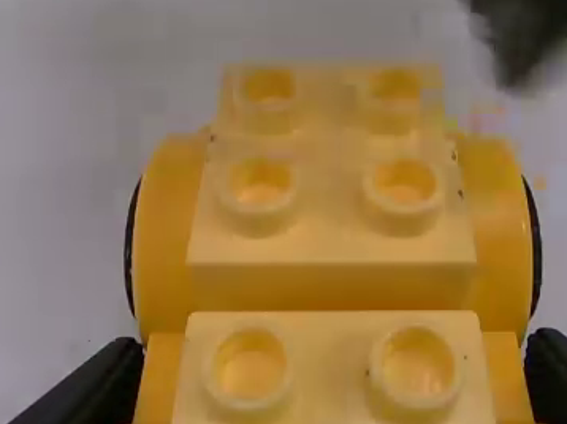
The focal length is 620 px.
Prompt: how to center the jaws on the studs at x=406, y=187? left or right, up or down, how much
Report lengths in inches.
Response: Right 0.3 inches, up 1.3 inches.

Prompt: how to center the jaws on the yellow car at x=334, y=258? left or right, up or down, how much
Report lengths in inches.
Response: Left 0.0 inches, up 1.2 inches.

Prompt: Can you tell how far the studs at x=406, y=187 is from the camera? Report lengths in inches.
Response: 3.1 inches.

